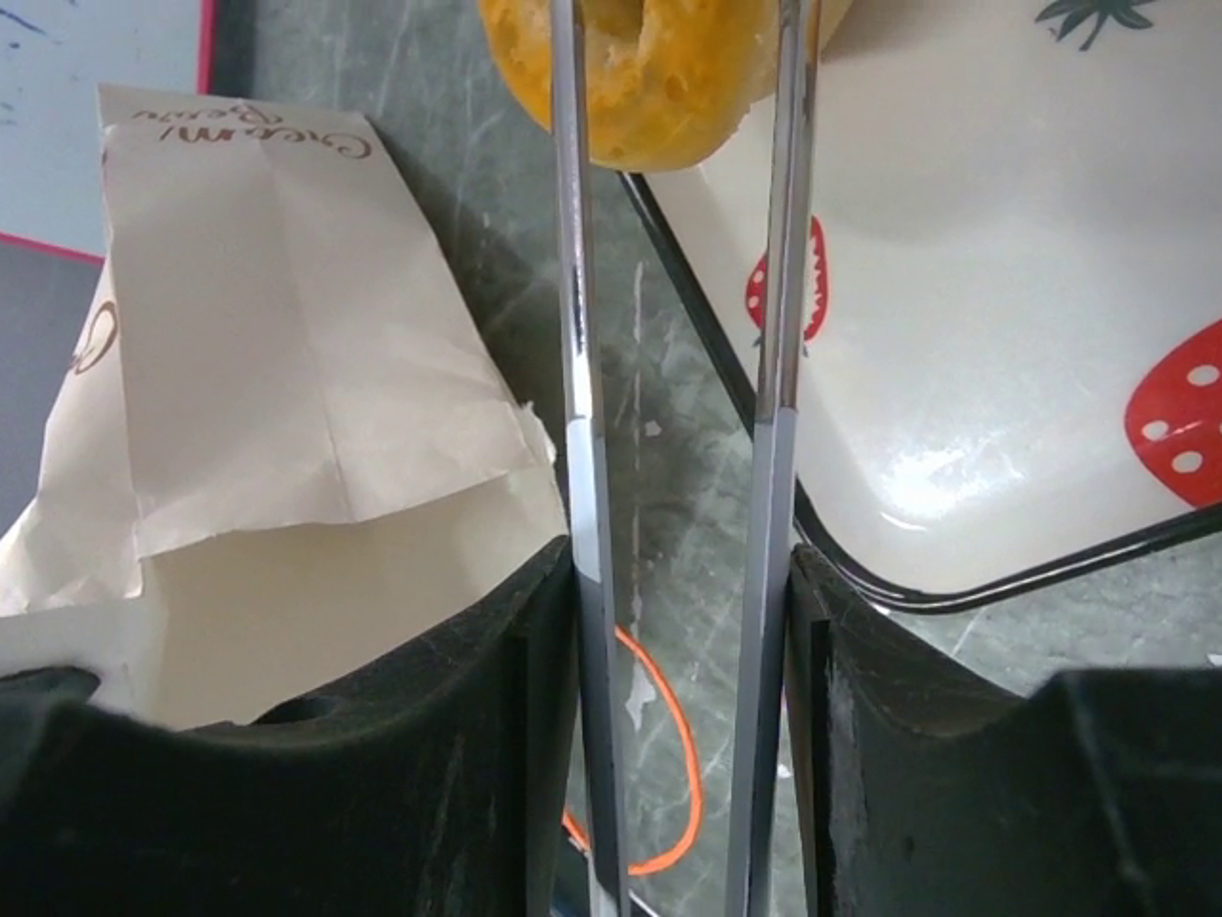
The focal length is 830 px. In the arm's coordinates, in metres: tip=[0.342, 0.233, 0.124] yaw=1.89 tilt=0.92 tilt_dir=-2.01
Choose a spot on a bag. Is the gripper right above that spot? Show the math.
Bag: at (296, 495)
Going straight down, the gripper lands at: (980, 437)
Offset right in the image ≈ -0.157 m
Offset up in the image ≈ -0.023 m
Image right, in the arm's axes = (cos(yaw), sin(yaw)) = (cos(1.89), sin(1.89)) = (-0.314, 0.949)
Image up, in the arm's axes = (-sin(yaw), cos(yaw)) = (-0.949, -0.314)
Move = offset right × image right + offset up × image up = -0.157 × (-0.314, 0.949) + (-0.023) × (-0.949, -0.314) = (0.071, -0.142) m
Target = tip + move = (0.342, 0.233) + (0.071, -0.142) = (0.413, 0.091) m
Length of the move = √(0.071² + (-0.142)²) = 0.159 m
Lined up (within 0.02 m)? 0.159 ≥ 0.02, so no
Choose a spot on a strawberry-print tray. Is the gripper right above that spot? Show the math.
Strawberry-print tray: at (1161, 297)
Going straight down, the gripper lands at: (980, 437)
Offset right in the image ≈ 0.041 m
Offset up in the image ≈ 0.041 m
Image right, in the arm's axes = (cos(yaw), sin(yaw)) = (cos(1.89), sin(1.89)) = (-0.314, 0.949)
Image up, in the arm's axes = (-sin(yaw), cos(yaw)) = (-0.949, -0.314)
Move = offset right × image right + offset up × image up = 0.041 × (-0.314, 0.949) + 0.041 × (-0.949, -0.314) = (-0.052, 0.026) m
Target = tip + move = (0.342, 0.233) + (-0.052, 0.026) = (0.290, 0.259) m
Length of the move = √((-0.052)² + 0.026²) = 0.058 m
Lined up (within 0.02 m)? 0.058 ≥ 0.02, so no
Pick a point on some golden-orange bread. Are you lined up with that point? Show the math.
Golden-orange bread: at (678, 52)
Going straight down, the gripper lands at: (980, 437)
Offset right in the image ≈ -0.039 m
Offset up in the image ≈ 0.092 m
Image right, in the arm's axes = (cos(yaw), sin(yaw)) = (cos(1.89), sin(1.89)) = (-0.314, 0.949)
Image up, in the arm's axes = (-sin(yaw), cos(yaw)) = (-0.949, -0.314)
Move = offset right × image right + offset up × image up = -0.039 × (-0.314, 0.949) + 0.092 × (-0.949, -0.314) = (-0.075, -0.066) m
Target = tip + move = (0.342, 0.233) + (-0.075, -0.066) = (0.267, 0.167) m
Length of the move = √((-0.075)² + (-0.066)²) = 0.100 m
Lined up (within 0.02 m)? 0.100 ≥ 0.02, so no
